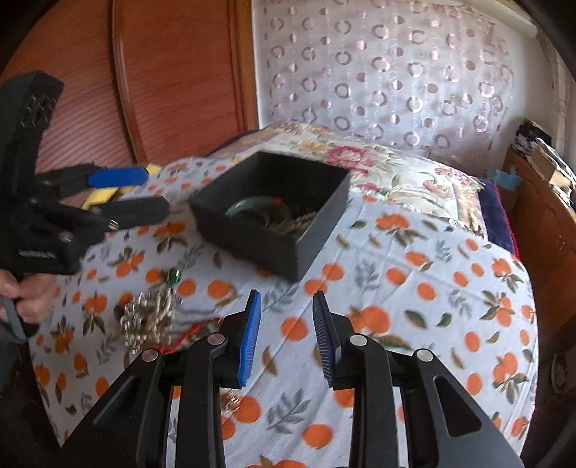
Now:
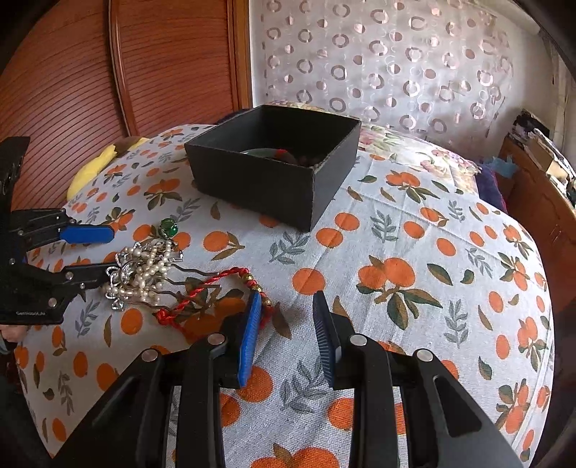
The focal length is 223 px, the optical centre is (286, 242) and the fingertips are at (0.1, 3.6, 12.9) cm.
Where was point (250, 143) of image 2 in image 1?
[248, 191]
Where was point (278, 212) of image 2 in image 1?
[271, 266]
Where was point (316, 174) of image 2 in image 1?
[300, 241]
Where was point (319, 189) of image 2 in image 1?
[308, 244]
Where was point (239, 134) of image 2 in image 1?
[238, 182]
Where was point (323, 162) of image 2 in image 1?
[309, 225]
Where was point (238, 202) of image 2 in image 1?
[237, 253]
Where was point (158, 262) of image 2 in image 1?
[164, 308]
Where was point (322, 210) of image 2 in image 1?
[311, 261]
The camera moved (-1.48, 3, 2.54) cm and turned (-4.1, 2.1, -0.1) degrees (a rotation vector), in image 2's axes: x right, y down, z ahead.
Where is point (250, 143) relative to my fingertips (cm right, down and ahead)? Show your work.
Match in image 1: (248, 191)
Lens distortion: too large to triangulate
Estimated depth: about 24.6 cm
Right of the camera: about -4.3 cm
Down from the camera: about -12.0 cm
From the fingertips = (right, down, depth) - fingertips = (-4.3, -12.0, 24.6) - (0.1, 3.6, 12.9) = (-4.4, -15.6, 11.7) cm
Between the fingers? no
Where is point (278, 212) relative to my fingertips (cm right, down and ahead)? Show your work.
Match in image 1: (271, 266)
Lens distortion: small
Corrected for the turn = (271, 266) rotated by (4.1, -2.1, 0.1) degrees = (263, 250)
Shift in y = 250 - 212 = 38 px
Pixels from centre = 250 - 242 = 8 px
Depth = (focal length * move down - pixels from centre * move ahead) / shift = (223 * 3 - 8 * 2.54) / 38 = (669 - 20.32) / 38 = 648.68 / 38 = 17.1 cm
Right of the camera = (x - centre x) * depth / focal length = (278 - 286) * 17.1 / 223 = -0.6 cm
Down from the camera = (y - centre y) * depth / focal length = (212 - 242) * 17.1 / 223 = -2.3 cm
From the fingertips = (right, down, depth) - fingertips = (-0.6, -2.3, 17.1) - (0.1, 3.6, 12.9) = (-0.7, -5.9, 4.2) cm
Between the fingers? no
